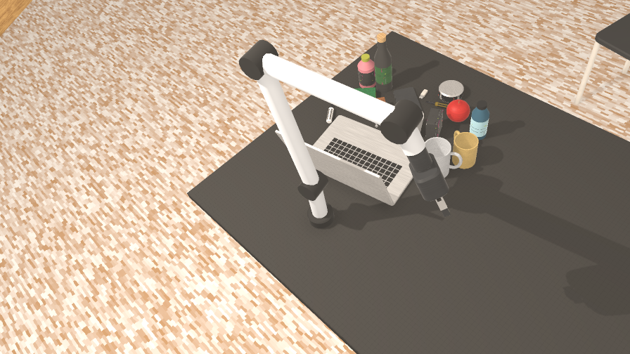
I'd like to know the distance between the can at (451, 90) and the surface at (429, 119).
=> About 0.19 m.
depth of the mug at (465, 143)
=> About 1.62 m.
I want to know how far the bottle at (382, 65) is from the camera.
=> About 1.77 m.
